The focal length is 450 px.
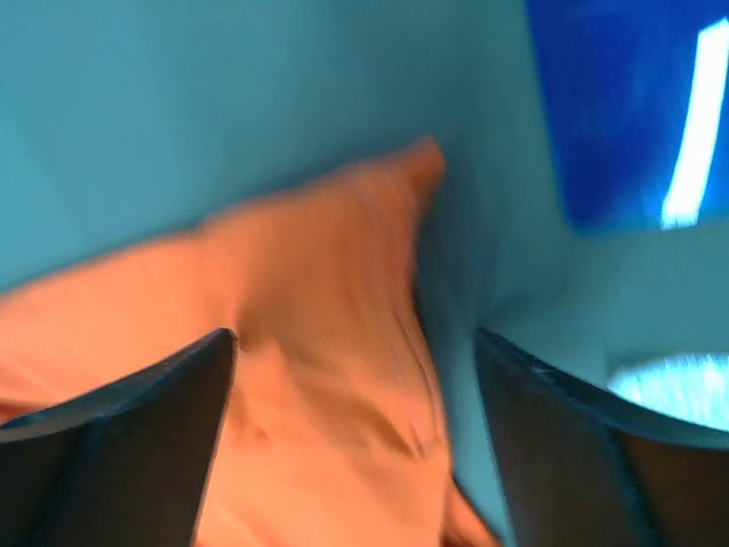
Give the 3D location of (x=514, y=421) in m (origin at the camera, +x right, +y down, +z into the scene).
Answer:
(0.038, 0.036, 0.112)

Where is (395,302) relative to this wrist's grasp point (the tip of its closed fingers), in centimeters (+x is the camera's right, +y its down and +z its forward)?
(1.4, -1.2, 0.4)

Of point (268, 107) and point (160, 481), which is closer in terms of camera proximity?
point (160, 481)

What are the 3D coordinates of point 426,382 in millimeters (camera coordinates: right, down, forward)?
(23, 38, 162)

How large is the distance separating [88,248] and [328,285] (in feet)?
0.40

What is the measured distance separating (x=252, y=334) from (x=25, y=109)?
13.3 centimetres

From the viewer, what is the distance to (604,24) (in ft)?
0.34

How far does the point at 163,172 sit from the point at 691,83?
167mm

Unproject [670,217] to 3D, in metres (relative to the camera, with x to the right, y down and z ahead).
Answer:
(0.081, -0.016, 0.117)

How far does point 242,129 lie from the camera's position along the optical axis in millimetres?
151

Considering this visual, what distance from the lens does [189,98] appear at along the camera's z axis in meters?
0.15

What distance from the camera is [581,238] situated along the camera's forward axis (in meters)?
0.13

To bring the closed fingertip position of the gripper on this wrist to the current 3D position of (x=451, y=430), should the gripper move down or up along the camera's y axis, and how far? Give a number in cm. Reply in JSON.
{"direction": "down", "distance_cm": 3.9}

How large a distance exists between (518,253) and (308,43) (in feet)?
0.29

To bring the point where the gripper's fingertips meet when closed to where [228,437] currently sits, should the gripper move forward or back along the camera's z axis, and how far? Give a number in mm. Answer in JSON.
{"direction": "forward", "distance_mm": 42}

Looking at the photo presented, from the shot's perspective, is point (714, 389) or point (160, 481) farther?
point (714, 389)

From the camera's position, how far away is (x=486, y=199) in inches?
5.21

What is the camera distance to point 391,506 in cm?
18.8

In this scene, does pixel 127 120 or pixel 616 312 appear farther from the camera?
pixel 127 120

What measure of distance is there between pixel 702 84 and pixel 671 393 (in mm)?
89

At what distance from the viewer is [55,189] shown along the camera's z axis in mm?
194

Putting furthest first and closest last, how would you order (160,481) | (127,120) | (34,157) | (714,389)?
(34,157) → (127,120) → (714,389) → (160,481)

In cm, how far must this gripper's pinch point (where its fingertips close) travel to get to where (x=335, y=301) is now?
1.5

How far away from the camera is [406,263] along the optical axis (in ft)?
0.48

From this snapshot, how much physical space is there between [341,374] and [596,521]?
10.2 centimetres

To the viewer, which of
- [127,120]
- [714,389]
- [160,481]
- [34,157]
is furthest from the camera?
[34,157]

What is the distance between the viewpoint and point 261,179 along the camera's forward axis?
0.512ft
